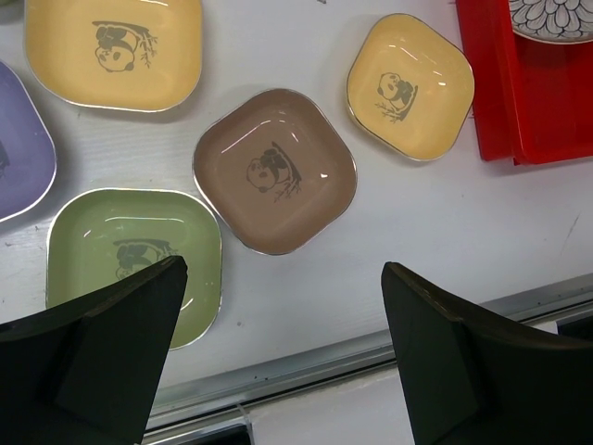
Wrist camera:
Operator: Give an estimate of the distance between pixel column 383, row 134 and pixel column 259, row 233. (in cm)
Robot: approx. 18.2 cm
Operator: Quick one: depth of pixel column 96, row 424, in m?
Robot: approx. 0.087 m
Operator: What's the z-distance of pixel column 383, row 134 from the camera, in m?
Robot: approx. 0.417 m
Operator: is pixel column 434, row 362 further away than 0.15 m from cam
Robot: no
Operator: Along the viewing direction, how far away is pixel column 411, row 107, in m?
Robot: approx. 0.427 m
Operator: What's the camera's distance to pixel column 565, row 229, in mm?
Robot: approx. 487 mm
